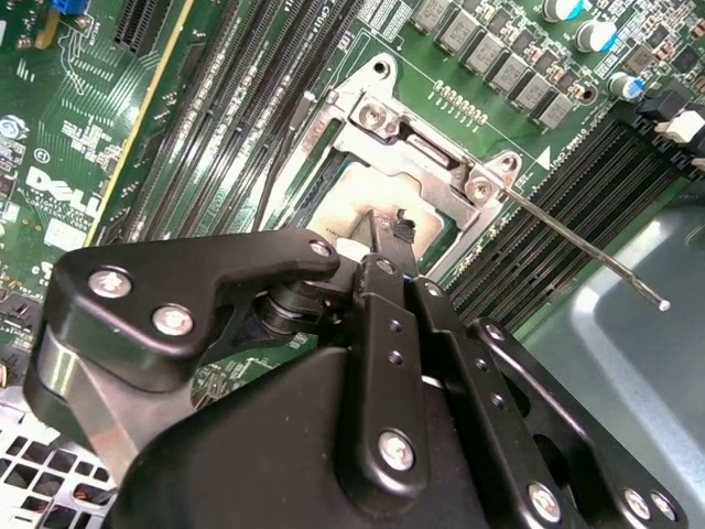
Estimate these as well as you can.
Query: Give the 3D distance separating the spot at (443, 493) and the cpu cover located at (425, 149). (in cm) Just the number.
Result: 10.9
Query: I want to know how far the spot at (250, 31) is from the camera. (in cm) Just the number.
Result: 13.1
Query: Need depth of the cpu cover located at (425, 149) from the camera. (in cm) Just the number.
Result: 14.7
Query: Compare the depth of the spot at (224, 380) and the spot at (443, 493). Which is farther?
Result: spot at (224, 380)
